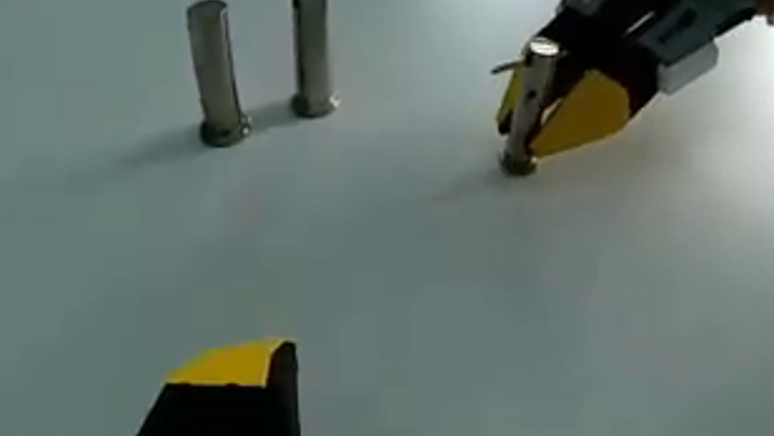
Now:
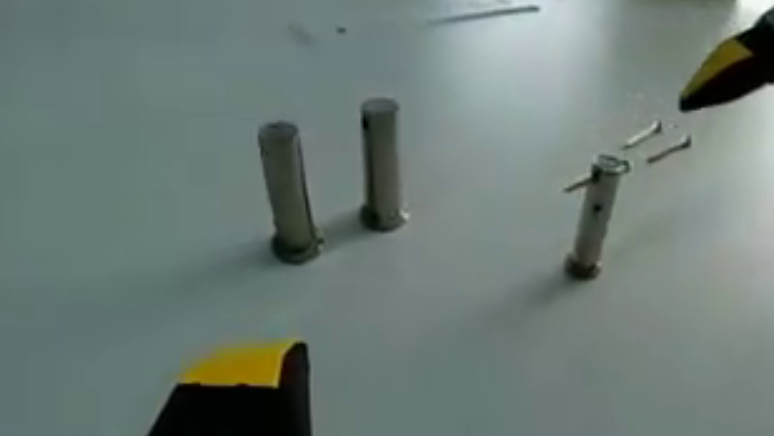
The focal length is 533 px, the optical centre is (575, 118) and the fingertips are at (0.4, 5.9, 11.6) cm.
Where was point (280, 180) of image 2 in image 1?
[206, 59]
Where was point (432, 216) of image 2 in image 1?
[367, 106]
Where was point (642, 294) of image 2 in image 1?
[584, 198]
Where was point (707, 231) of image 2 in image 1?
[659, 145]
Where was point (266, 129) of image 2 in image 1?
[195, 7]
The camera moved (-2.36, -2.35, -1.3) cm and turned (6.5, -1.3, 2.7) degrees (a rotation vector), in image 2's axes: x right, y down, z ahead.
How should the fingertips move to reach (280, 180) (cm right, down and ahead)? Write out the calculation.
Same point in image 1: (206, 59)
Lens distortion: too large to triangulate
Estimated depth ≈ 20.3 cm
Right of the camera ≈ -12.7 cm
Down from the camera ≈ 2.7 cm
Offset = (right, down, depth) - fingertips = (-12.7, 2.7, 20.3) - (0.4, 5.9, 11.6) = (-13.1, -3.2, 8.7) cm
Between the fingers? no
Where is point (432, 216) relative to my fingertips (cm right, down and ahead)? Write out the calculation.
Same point in image 1: (367, 106)
Lens distortion: too large to triangulate
Estimated depth ≈ 27.3 cm
Right of the camera ≈ -7.6 cm
Down from the camera ≈ 5.2 cm
Offset = (right, down, depth) - fingertips = (-7.6, 5.2, 27.3) - (0.4, 5.9, 11.6) = (-8.0, -0.7, 15.7) cm
Between the fingers? no
